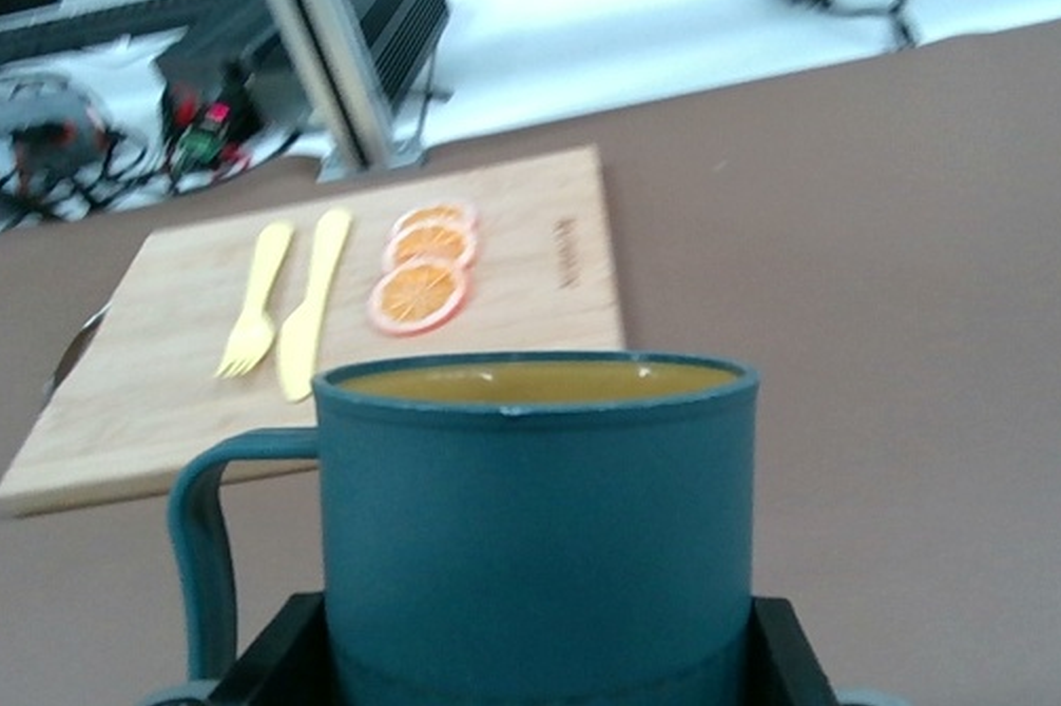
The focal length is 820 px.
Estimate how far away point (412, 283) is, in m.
0.468
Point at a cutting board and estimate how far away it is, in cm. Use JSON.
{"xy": [142, 405], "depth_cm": 44.5}
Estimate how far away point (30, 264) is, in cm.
62.0
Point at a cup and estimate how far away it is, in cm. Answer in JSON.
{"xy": [538, 511], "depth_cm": 10.9}
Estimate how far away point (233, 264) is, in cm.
53.4
